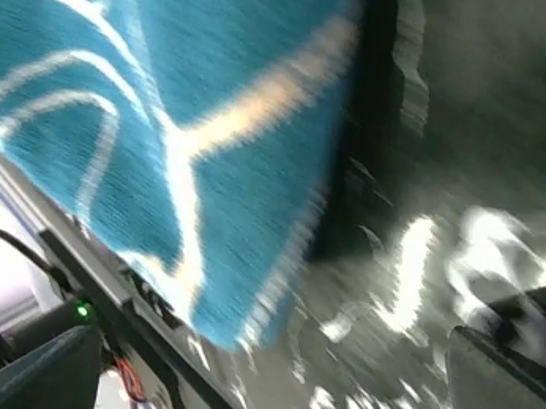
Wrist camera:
Measured only along the gripper's pointing direction, how far away from the fingertips is the towel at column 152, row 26? I need it in inches. Digits only.
1.5

Test item: indicate whether the towel is located left or right of the gripper.
left

